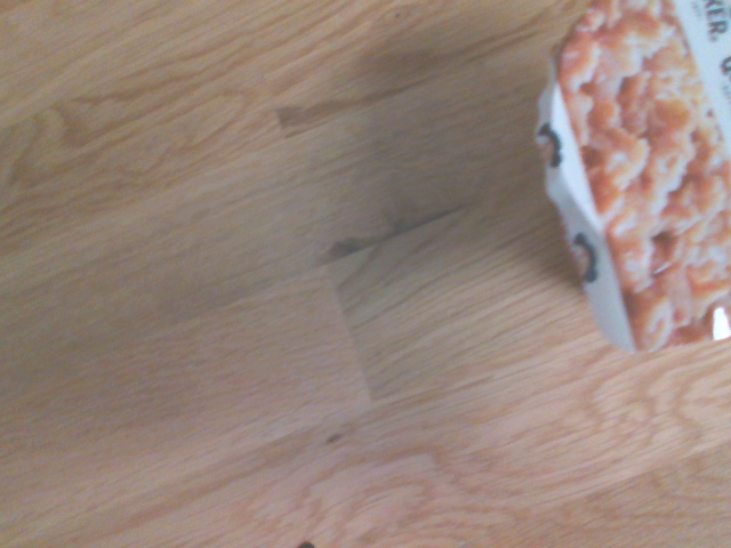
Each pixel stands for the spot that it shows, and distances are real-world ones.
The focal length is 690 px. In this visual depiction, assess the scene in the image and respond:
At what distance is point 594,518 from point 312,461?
0.304 ft

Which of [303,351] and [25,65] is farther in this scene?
[25,65]

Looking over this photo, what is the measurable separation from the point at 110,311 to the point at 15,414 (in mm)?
49

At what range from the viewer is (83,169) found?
269 millimetres

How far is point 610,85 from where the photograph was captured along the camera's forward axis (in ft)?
0.617

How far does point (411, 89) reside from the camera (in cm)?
26.5

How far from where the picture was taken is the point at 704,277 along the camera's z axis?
178mm

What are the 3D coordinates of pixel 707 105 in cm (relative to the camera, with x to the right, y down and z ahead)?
(9.1, -4.3, 18.6)

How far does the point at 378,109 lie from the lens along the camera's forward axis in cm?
26.5

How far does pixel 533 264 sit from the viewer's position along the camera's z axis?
24.1 centimetres

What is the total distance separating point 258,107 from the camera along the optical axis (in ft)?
0.874

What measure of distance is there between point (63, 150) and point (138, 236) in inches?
1.91

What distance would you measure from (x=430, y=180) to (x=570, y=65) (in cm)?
7.8

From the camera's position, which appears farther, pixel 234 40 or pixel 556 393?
pixel 234 40

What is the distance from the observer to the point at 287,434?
23.9 centimetres

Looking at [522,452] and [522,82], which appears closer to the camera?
[522,452]

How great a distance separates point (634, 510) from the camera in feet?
0.723

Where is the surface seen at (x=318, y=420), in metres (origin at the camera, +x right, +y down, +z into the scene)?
(-0.017, 0.053, 0.238)

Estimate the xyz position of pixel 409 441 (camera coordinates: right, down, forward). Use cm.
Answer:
(1.4, 5.9, 23.3)

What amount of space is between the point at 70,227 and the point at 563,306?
0.603 feet
